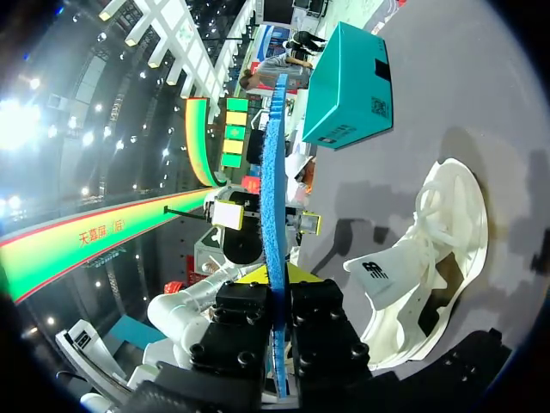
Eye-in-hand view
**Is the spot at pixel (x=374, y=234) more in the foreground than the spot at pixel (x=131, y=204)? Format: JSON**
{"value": true}

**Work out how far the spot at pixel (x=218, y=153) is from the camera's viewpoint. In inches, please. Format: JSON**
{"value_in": 292.5}

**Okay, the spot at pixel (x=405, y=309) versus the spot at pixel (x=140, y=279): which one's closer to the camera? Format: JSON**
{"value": "spot at pixel (x=405, y=309)"}

